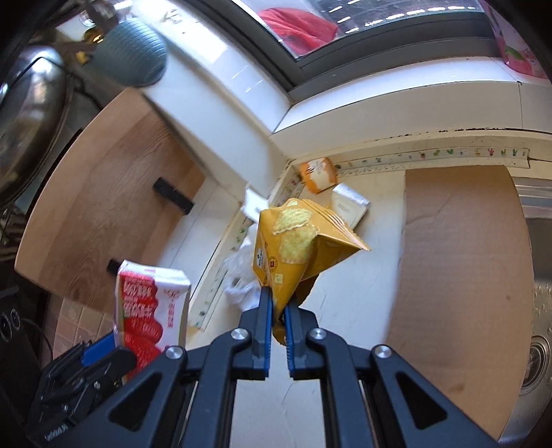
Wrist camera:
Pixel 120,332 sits 102 mm from the camera.
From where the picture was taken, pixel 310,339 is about 74 mm away.
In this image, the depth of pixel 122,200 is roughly 243 mm.
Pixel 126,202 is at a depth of 250 mm.
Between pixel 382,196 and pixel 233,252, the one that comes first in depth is pixel 382,196.
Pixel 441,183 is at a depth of 204 mm.
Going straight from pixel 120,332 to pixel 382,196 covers 334 mm.
